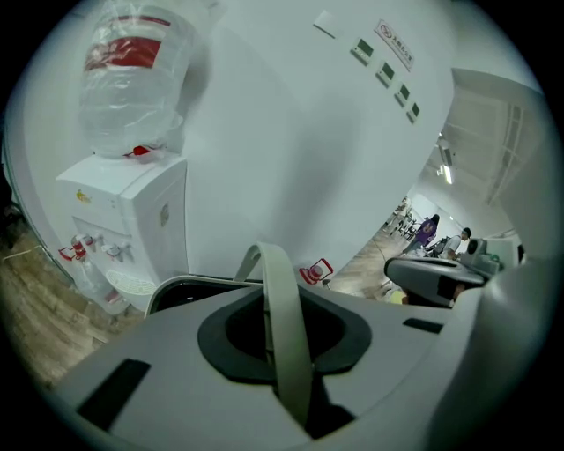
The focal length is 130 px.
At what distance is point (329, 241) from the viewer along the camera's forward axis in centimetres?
78.1

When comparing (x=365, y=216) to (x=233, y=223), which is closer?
(x=233, y=223)

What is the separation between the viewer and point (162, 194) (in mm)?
255

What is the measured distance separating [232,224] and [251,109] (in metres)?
0.428

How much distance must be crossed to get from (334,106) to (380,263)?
2558 millimetres

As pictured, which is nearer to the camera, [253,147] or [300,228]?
[253,147]

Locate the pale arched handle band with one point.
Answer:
(283, 326)

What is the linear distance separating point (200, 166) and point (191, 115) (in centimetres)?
15.8

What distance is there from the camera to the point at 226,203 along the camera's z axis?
484 mm

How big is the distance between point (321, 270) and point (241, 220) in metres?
0.480

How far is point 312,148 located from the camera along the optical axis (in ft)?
1.375

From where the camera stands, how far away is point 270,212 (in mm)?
554

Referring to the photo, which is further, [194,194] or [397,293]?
[397,293]

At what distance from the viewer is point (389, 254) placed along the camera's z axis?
99.45 inches

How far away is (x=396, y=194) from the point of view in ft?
2.160

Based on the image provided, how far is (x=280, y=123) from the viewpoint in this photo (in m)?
0.351

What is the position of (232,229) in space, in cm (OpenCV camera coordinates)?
(-21.8, 2.8, 56.5)

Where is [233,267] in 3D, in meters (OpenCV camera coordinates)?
(-0.288, 0.263, 0.740)
